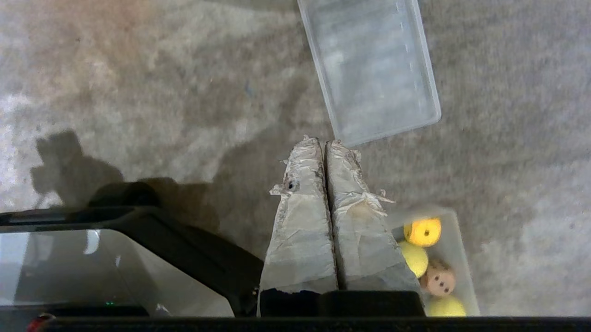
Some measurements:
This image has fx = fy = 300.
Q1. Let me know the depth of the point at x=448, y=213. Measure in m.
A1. 0.544 m

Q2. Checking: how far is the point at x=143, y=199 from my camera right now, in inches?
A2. 22.3 in

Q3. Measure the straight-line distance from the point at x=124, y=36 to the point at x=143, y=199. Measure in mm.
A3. 299 mm

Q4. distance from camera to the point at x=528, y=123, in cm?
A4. 51.3 cm

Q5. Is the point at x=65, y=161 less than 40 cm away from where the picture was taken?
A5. No

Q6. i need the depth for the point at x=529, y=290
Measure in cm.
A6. 57.8 cm

